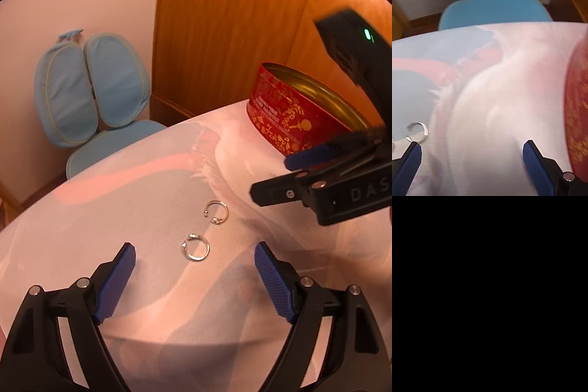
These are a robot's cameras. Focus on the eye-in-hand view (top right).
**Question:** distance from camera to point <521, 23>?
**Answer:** It's about 7.2 in away.

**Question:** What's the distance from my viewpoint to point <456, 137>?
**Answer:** Close to 5.7 in.

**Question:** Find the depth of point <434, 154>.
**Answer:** Estimated at 5.6 in.

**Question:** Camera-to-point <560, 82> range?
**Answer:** About 6.2 in from the camera.

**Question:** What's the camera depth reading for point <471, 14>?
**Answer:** It's roughly 23.6 in from the lens.

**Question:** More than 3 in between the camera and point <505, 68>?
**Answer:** Yes.

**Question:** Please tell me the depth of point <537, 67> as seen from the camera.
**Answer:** Roughly 6.4 in.

